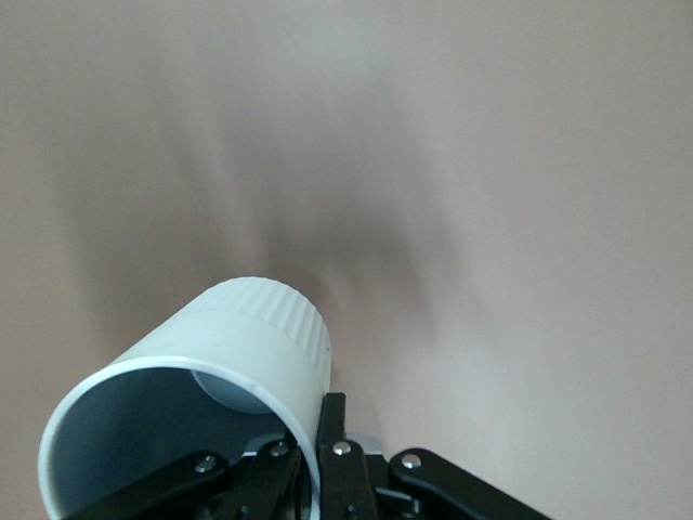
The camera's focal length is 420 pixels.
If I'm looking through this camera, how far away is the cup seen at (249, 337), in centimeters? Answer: 13.5 centimeters
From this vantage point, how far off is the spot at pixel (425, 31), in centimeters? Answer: 28.3 centimeters
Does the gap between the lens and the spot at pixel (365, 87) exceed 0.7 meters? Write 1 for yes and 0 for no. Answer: 0
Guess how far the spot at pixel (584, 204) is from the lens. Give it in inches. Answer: 10.4 inches
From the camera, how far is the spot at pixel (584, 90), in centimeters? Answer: 26.8 centimeters
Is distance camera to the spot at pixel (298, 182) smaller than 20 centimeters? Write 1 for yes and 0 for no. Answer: 0
